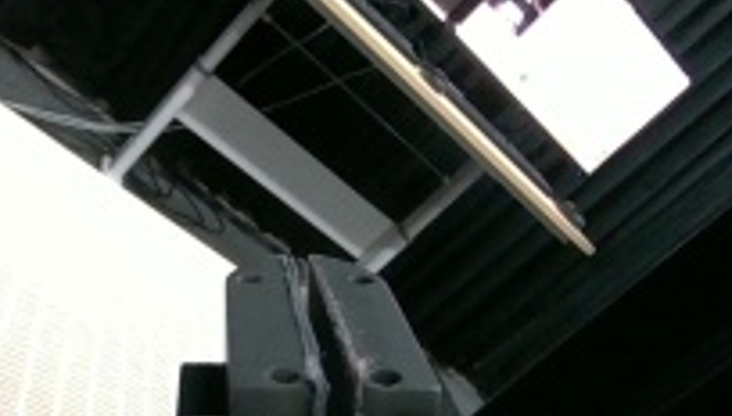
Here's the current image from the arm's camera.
Determine whether the spot at pixel 597,16 is located at a distance greater than 4m from the camera.
[A] Yes
[B] No
B
How far away does the spot at pixel 414,199 sit from the point where this was shot?
[A] 4.86m
[B] 9.68m
[C] 1.22m
[D] 2.44m
D
Could you estimate how far the spot at pixel 48,52 is from the camera?
[A] 2.15m
[B] 4.48m
A
